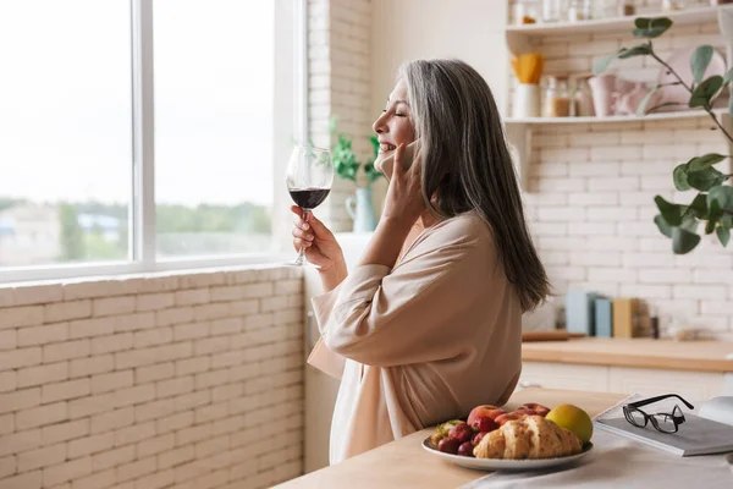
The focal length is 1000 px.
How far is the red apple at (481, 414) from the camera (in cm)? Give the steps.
Edges: (467, 419), (502, 409)
Physical span ≈ 6.8 cm
Apparent span = sqrt((502 - 467)^2 + (419 - 409)^2) = 36 px
Depth = focal length * physical span / apparent span = 1000 * 6.8 / 36 = 188.9 cm
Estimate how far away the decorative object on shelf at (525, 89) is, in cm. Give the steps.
Edges: (526, 53), (529, 118)
Physical span ≈ 30.3 cm
Apparent span = sqrt((529 - 526)^2 + (118 - 53)^2) = 65 px
Depth = focal length * physical span / apparent span = 1000 * 30.3 / 65 = 466.2 cm
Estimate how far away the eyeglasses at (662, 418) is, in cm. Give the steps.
Edges: (625, 419), (694, 406)
Physical span ≈ 14.0 cm
Apparent span = sqrt((694 - 625)^2 + (419 - 406)^2) = 70 px
Depth = focal length * physical span / apparent span = 1000 * 14.0 / 70 = 200.0 cm
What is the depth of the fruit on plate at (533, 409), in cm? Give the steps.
Edges: (517, 408), (550, 410)
Physical span ≈ 6.5 cm
Apparent span = sqrt((550 - 517)^2 + (410 - 408)^2) = 33 px
Depth = focal length * physical span / apparent span = 1000 * 6.5 / 33 = 197.0 cm
